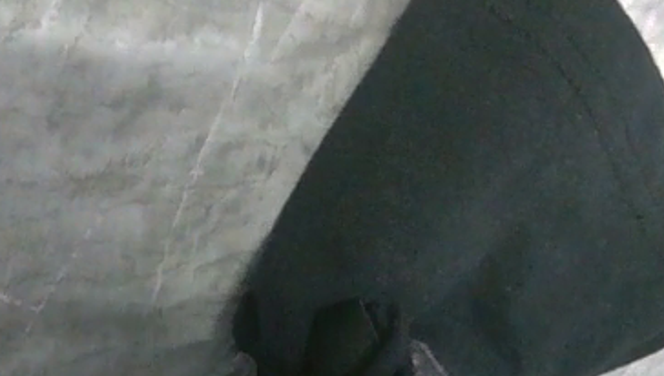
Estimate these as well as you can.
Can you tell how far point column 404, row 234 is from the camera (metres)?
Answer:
Close to 0.155 m.
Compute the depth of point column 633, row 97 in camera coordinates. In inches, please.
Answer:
It's about 6.9 in away.
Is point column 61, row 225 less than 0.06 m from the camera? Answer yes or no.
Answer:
no
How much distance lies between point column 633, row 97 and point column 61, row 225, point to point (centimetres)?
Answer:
Best guess: 12.5 cm.
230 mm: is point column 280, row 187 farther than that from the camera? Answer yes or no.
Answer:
no
